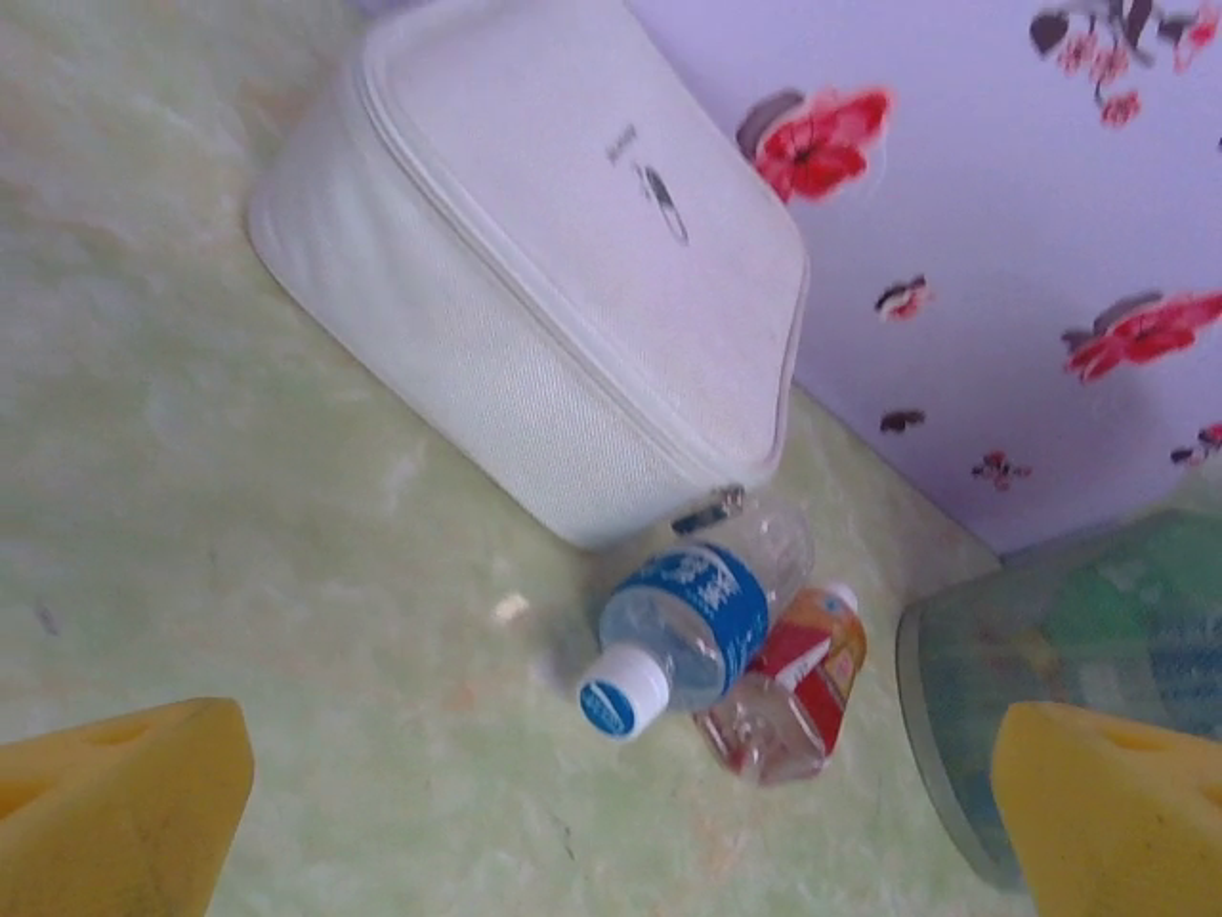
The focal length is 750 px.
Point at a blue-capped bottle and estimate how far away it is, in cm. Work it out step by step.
Position in the image: (684, 625)
Edges: (639, 569), (749, 661)
Span in the image = √((749 - 639)² + (661 - 569)²) = 143 px
Physical span ≈ 5.9 cm
Distance = focal length · physical span / span in the image = 750 · 5.9 / 143 = 30.9 cm
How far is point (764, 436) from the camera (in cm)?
32.2
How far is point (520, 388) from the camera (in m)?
0.288
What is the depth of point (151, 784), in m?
0.076
